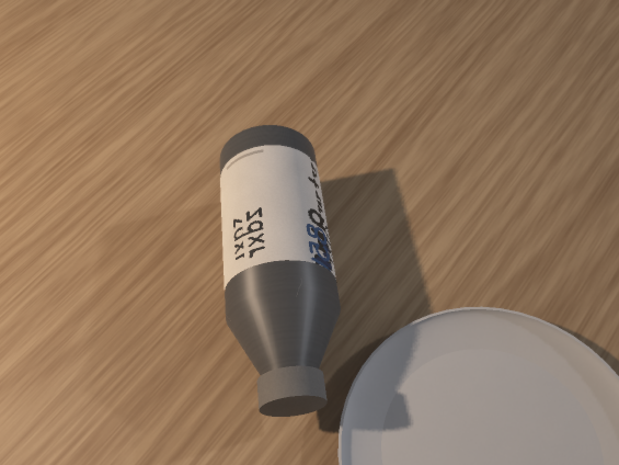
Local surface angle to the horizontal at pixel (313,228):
52°
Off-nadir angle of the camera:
35°
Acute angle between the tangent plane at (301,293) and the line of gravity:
53°
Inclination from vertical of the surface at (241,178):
67°
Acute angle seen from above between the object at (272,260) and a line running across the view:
83°
